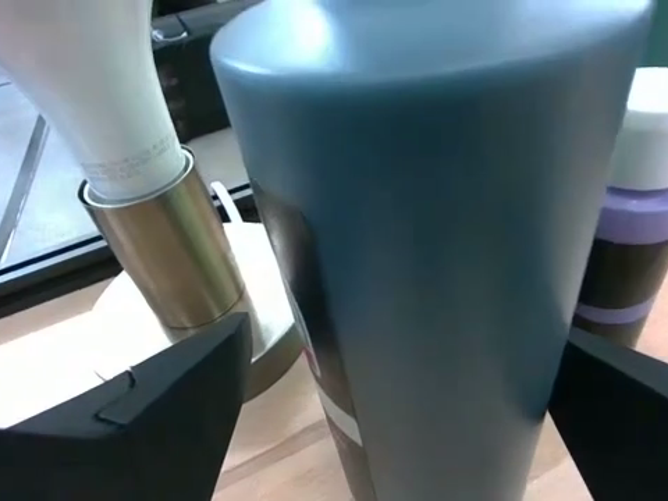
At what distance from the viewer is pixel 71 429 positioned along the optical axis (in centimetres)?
5.7

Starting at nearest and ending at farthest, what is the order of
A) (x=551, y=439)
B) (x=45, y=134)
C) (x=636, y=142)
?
1. (x=636, y=142)
2. (x=551, y=439)
3. (x=45, y=134)

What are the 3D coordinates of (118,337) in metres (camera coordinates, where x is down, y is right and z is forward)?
(0.035, -0.087, 0.185)

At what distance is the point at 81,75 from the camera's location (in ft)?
0.388

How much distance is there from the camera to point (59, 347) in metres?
0.213

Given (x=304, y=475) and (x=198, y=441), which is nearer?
(x=198, y=441)

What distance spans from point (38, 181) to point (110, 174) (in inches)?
103.81

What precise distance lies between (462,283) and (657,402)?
3.8 centimetres

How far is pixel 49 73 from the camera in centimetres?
11.6

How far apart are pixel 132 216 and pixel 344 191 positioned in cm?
11.7

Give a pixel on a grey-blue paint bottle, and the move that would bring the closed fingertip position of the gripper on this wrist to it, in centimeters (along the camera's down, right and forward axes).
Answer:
(430, 209), offset (-2.5, -0.3, -5.8)

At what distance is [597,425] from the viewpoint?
3.14 inches

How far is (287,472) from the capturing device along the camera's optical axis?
14.8cm

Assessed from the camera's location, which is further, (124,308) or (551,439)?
(124,308)

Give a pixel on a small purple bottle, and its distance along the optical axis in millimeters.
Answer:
[646,209], 109 millimeters

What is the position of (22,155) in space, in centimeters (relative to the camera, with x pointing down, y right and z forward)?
(-54.8, -178.9, 264.2)

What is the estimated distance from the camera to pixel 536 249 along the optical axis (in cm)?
5.8

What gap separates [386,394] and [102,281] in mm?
218

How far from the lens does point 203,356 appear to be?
81mm
